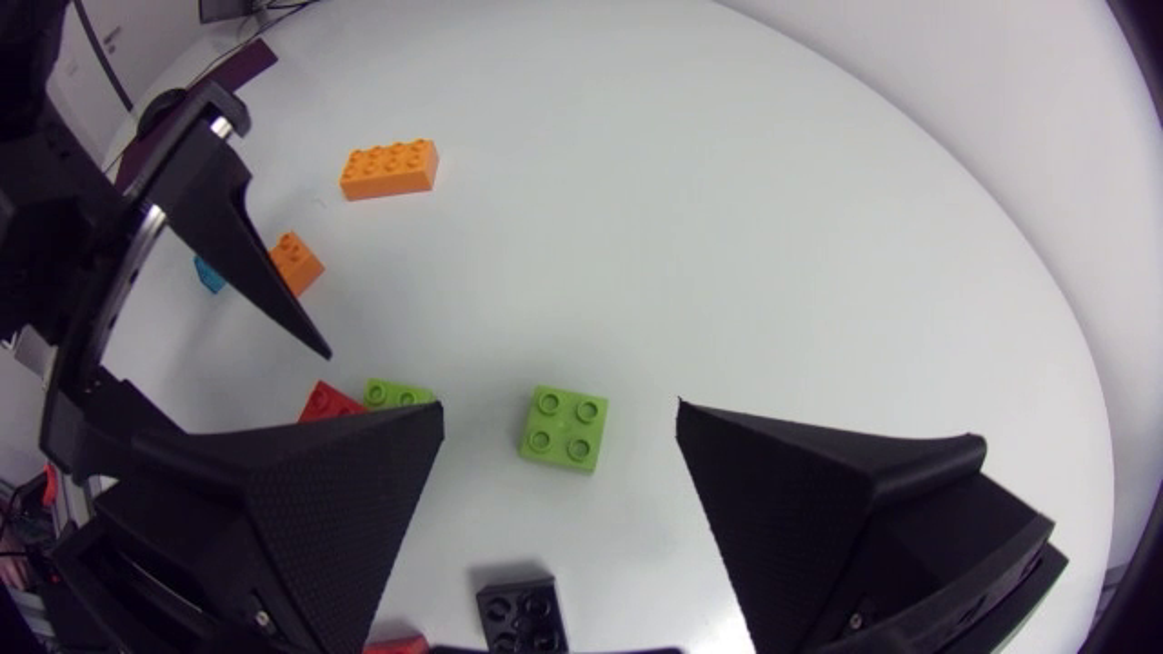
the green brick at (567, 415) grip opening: 3.0 centimetres.
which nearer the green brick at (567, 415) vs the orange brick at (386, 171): The green brick.
